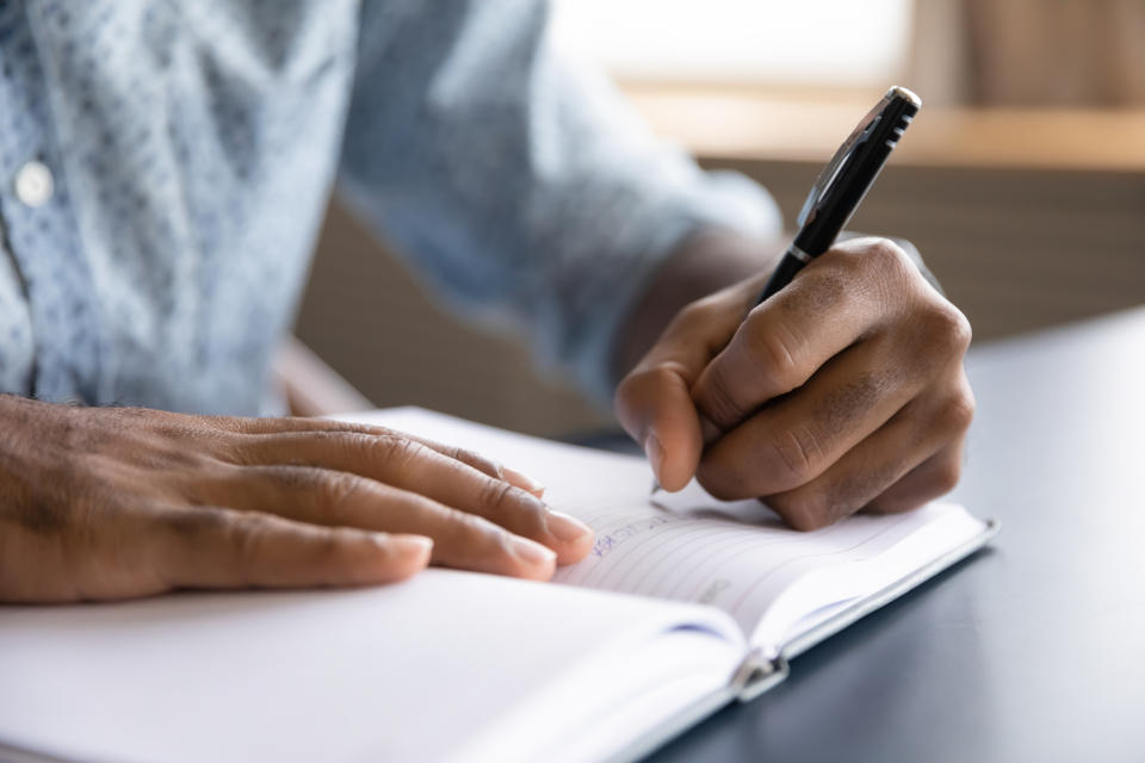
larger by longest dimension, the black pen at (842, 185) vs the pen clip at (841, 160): The black pen
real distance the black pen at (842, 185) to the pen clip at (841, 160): 0.7 cm
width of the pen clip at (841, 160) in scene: 0.4 cm
